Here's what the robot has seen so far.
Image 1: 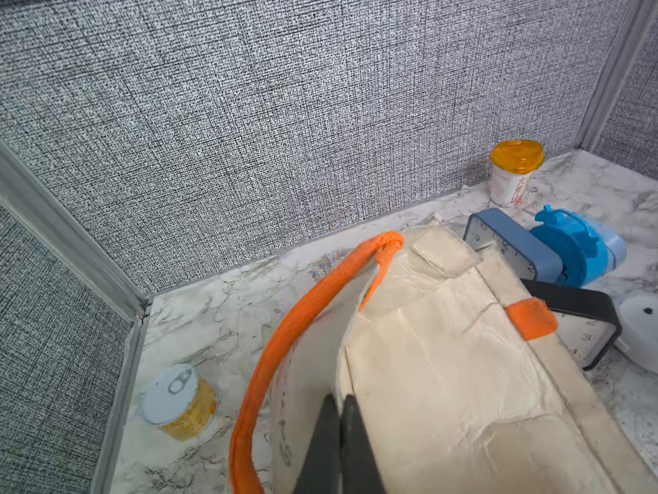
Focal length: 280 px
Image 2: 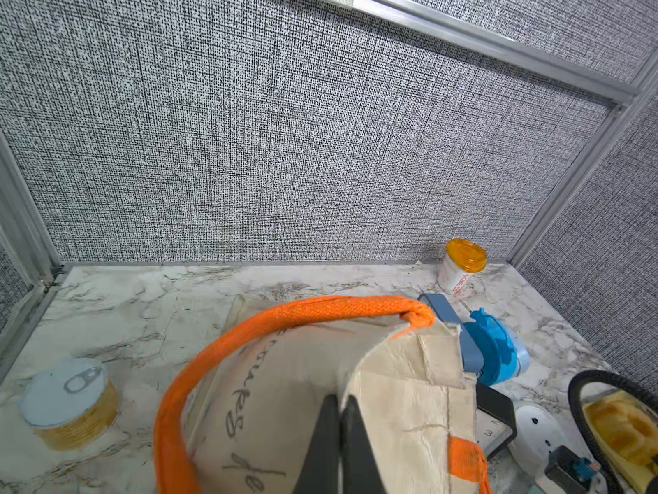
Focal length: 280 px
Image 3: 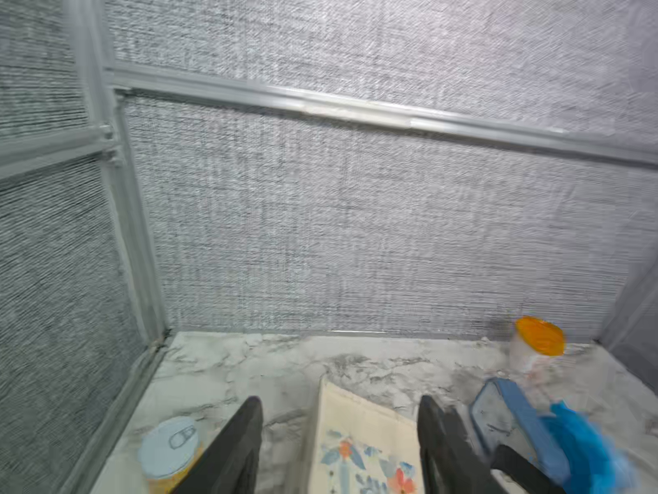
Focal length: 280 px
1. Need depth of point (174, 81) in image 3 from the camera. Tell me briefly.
It's roughly 42.6 cm from the lens.
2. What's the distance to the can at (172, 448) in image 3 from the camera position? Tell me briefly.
Looks like 36.9 cm.
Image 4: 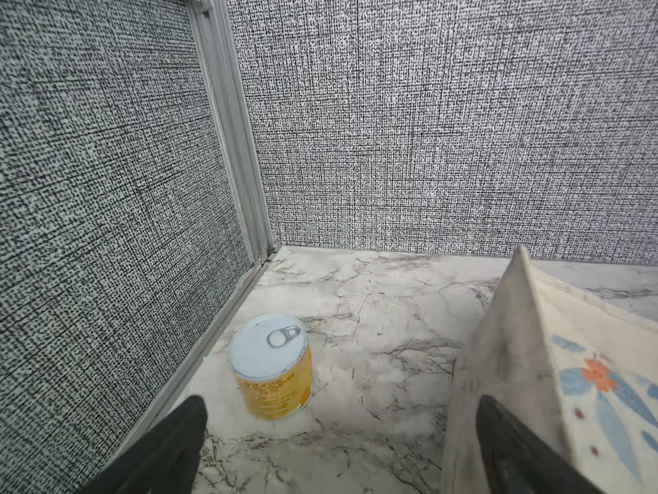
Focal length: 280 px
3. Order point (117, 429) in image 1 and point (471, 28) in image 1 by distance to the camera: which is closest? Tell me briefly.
Point (117, 429) in image 1 is nearer.
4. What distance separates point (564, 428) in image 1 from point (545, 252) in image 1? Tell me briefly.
It comes to 25.4 cm.
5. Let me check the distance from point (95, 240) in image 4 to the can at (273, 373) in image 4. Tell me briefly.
Around 21.5 cm, point to point.
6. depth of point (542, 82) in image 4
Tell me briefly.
About 36.0 cm.
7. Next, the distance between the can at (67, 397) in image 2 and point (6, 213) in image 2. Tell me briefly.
approx 30.2 cm
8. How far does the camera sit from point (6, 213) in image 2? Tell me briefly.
Approximately 42.3 cm.
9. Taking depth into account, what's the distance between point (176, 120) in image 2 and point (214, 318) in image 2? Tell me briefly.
About 31.4 cm, straight-line.
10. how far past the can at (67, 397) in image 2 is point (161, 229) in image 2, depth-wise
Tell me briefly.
Estimated 23.6 cm.
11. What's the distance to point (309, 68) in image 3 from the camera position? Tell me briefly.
It's about 44.6 cm away.
